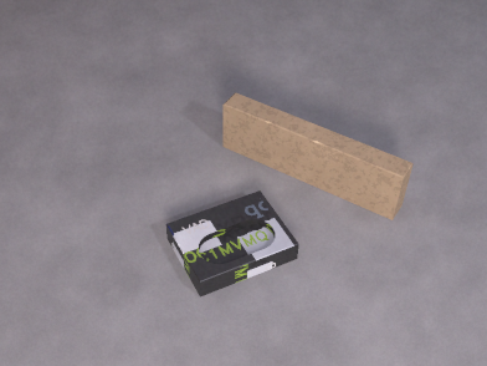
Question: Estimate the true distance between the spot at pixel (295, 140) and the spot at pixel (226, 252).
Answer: 3.5 in

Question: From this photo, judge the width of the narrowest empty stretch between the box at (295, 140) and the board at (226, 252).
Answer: 1.4 in

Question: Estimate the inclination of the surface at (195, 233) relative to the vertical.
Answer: 89°

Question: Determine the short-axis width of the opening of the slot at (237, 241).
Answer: 1.0 in

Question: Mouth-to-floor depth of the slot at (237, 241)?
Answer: 0.2 in

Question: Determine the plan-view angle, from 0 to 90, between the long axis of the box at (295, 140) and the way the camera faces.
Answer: 60°

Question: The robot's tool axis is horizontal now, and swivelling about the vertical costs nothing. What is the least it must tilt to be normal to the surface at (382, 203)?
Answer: 0°

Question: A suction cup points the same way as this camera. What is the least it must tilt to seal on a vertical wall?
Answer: 45°

